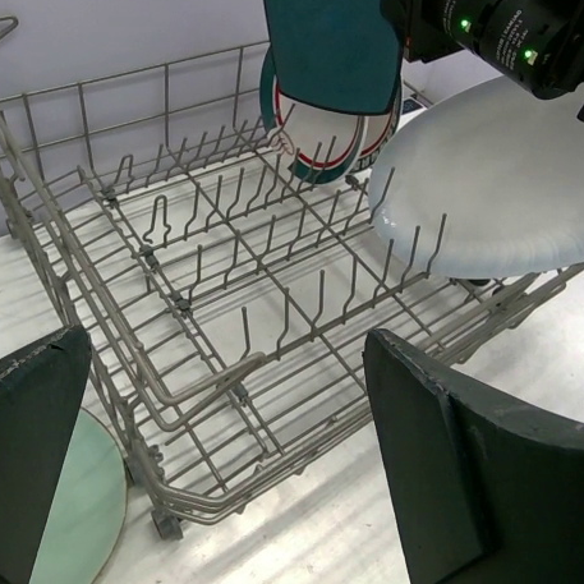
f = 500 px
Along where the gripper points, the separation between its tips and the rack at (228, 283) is 11.3in.
